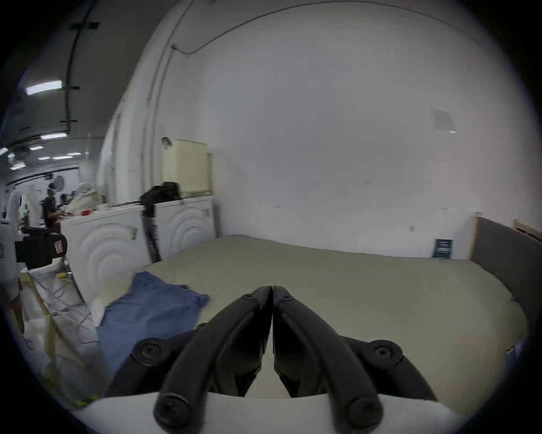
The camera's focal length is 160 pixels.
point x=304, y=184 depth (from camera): 43 in.
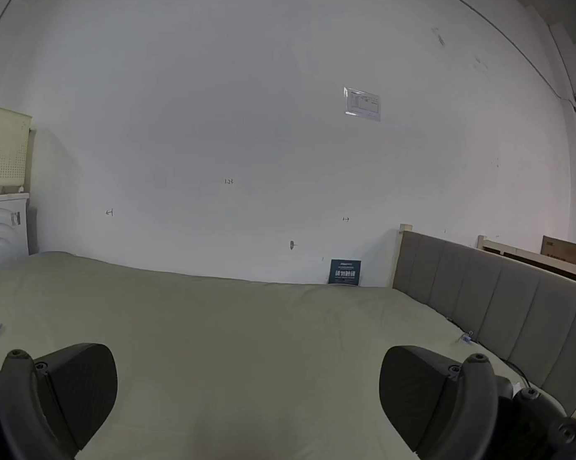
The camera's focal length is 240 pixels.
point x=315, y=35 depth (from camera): 41 in.
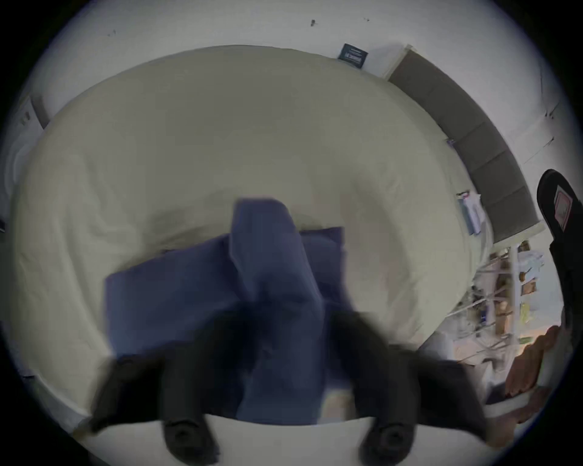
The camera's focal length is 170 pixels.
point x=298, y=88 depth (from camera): 12 in.
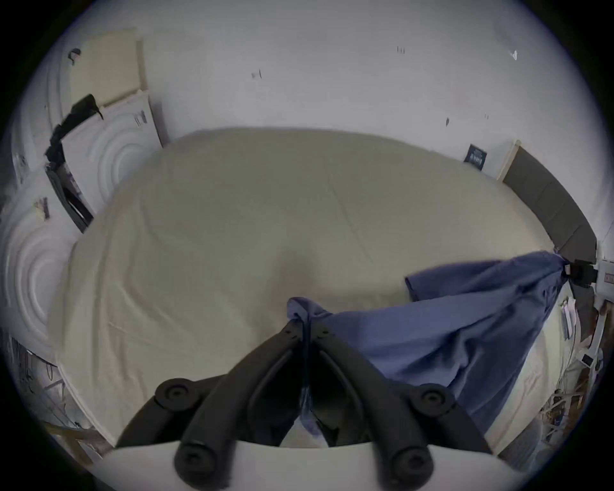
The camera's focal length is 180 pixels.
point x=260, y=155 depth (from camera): 19 in.
